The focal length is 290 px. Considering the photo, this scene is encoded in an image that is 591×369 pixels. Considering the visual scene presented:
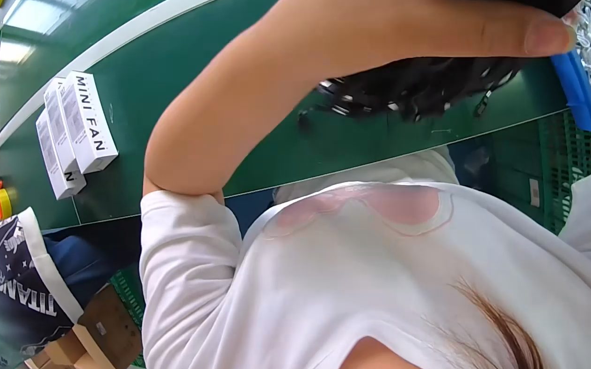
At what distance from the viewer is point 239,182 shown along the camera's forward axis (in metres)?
0.42

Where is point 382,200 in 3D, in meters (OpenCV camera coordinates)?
(0.069, 0.014, 0.224)

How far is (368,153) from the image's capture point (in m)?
0.38

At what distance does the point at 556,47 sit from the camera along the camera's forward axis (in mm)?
53

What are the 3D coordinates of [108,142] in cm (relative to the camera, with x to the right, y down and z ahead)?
(-33.8, -5.7, 43.2)

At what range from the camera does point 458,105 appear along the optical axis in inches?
13.14

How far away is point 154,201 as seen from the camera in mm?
254

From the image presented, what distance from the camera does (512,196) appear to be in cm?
84.7

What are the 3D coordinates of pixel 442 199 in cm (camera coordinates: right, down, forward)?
(11.5, 1.5, 20.7)

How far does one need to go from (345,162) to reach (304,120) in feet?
0.26

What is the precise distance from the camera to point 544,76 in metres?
0.30

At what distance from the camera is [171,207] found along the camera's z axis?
24.4 cm

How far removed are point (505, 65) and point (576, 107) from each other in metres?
0.15

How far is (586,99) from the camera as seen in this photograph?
0.23m
